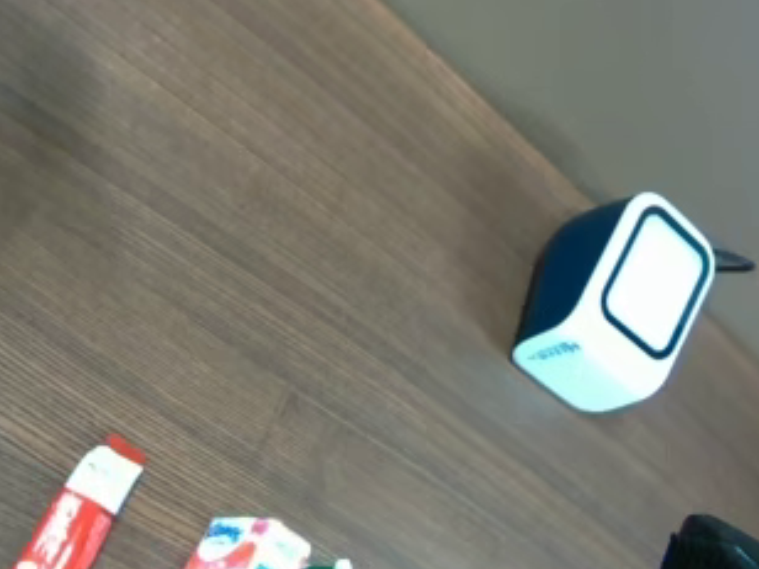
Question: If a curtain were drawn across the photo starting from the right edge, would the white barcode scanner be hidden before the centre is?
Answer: yes

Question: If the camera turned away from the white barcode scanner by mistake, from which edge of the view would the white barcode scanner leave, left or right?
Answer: right

